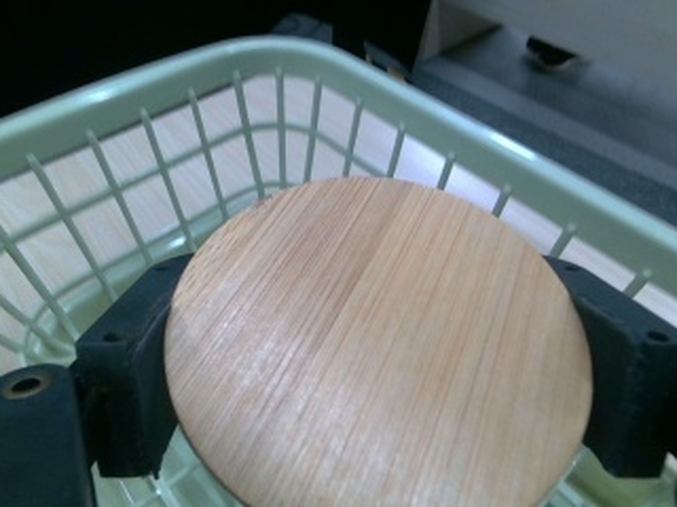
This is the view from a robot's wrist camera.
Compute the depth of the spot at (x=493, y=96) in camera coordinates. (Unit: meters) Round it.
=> 1.7m or so.
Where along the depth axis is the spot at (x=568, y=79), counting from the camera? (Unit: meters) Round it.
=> That's 1.8m.
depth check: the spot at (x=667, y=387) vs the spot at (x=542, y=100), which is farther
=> The spot at (x=542, y=100) is more distant.
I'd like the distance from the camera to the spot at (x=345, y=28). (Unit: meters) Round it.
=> Its depth is about 1.4m.
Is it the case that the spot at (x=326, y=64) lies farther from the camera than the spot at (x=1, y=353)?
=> Nope.
